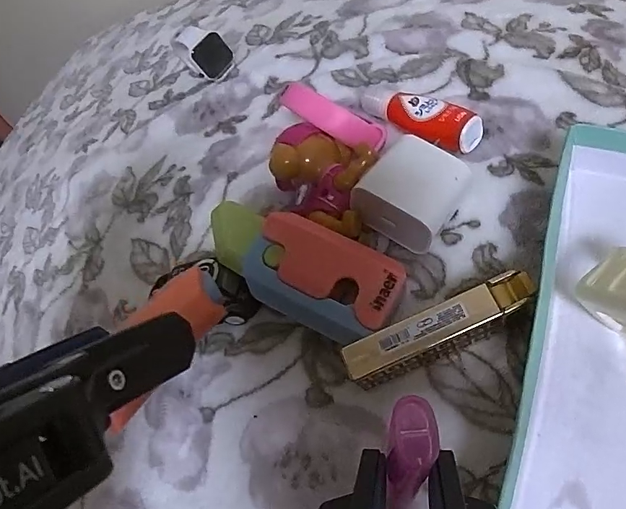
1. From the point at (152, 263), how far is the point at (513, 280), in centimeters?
Just about 21.8 cm.
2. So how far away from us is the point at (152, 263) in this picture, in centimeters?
About 28.0 cm from the camera.
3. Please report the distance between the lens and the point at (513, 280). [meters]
Somewhere near 0.163 m.
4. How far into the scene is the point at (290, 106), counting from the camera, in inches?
The camera is 9.3 in from the point at (290, 106).
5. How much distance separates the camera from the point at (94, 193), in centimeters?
About 36.1 cm from the camera.
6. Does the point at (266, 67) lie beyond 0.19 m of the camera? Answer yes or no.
Yes.
